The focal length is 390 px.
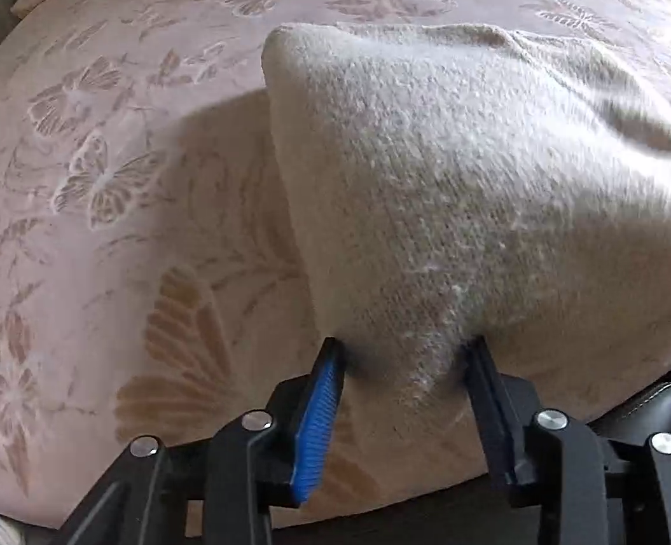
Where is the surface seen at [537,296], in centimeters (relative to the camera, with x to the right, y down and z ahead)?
(6.6, 0.9, 11.7)

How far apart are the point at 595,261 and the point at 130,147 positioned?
0.992 feet

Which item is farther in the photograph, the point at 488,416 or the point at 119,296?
the point at 119,296

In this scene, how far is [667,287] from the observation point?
0.406 feet

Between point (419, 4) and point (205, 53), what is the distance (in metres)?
0.23

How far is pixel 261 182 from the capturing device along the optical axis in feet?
0.76

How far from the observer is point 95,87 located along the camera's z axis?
312 mm

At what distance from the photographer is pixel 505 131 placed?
0.14 meters

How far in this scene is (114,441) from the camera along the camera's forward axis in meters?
0.16

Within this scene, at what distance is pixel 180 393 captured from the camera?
173 millimetres

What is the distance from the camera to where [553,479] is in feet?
0.19

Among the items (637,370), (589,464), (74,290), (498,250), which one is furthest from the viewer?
(74,290)

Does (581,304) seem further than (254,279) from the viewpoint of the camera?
No

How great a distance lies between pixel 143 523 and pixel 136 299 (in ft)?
0.54

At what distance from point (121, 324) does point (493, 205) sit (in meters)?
0.19

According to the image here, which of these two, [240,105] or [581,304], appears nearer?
[581,304]

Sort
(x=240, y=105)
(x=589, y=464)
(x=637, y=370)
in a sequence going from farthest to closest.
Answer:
(x=240, y=105)
(x=637, y=370)
(x=589, y=464)

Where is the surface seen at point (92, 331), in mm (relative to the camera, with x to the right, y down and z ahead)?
(-139, 35, 190)

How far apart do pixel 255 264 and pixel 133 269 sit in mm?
77

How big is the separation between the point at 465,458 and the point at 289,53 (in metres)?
0.23

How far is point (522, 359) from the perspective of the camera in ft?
0.41

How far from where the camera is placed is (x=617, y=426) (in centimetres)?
16.7

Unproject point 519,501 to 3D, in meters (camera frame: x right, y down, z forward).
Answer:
(0.034, 0.047, 0.062)
